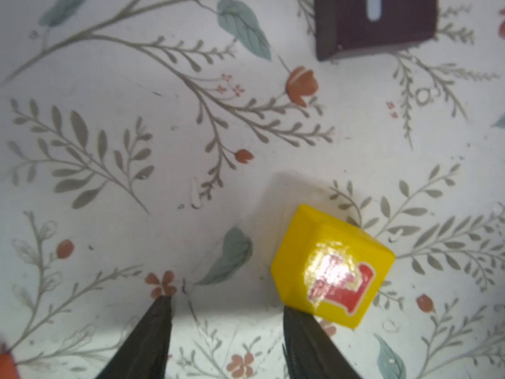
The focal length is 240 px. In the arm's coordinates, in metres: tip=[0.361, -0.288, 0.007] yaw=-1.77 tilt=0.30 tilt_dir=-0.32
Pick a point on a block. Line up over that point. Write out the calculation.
Block: at (331, 265)
Going straight down, the gripper lands at: (232, 292)
Offset right in the image ≈ 0.032 m
Offset up in the image ≈ 0.025 m
Image right, in the arm's axes = (cos(yaw), sin(yaw)) = (cos(-1.77), sin(-1.77)) = (-0.198, -0.980)
Image up, in the arm's axes = (-sin(yaw), cos(yaw)) = (0.980, -0.198)
Move = offset right × image right + offset up × image up = 0.032 × (-0.198, -0.980) + 0.025 × (0.980, -0.198) = (0.018, -0.036) m
Target = tip + move = (0.361, -0.288) + (0.018, -0.036) = (0.379, -0.324) m
Length of the move = √(0.018² + (-0.036)²) = 0.040 m
Already lined up (within 0.02 m)? 0.040 ≥ 0.02, so no
